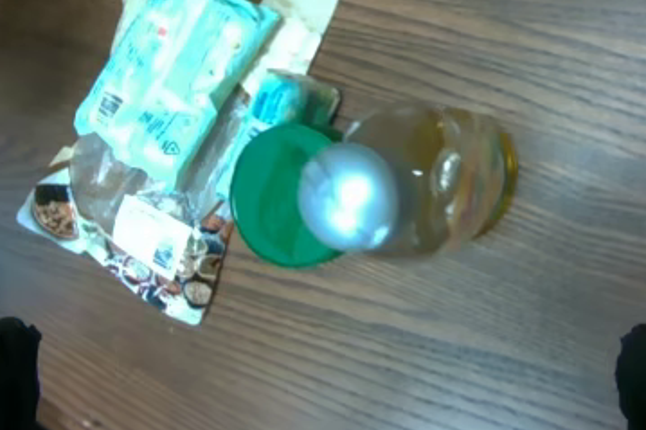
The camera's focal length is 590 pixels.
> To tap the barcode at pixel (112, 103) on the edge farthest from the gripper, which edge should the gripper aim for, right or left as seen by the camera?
left
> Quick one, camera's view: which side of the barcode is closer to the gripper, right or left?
right
